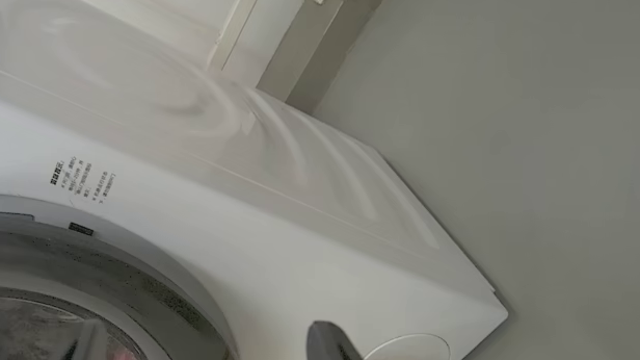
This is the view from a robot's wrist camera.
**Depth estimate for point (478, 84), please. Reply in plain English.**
0.788 m or so.

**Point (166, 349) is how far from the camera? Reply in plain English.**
About 0.422 m.

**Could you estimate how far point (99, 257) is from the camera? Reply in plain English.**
About 0.358 m.

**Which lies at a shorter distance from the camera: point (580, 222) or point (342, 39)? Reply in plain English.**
Point (580, 222) is in front.

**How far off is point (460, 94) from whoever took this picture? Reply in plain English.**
Depth: 0.816 m.

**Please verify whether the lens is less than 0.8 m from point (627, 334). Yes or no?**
yes

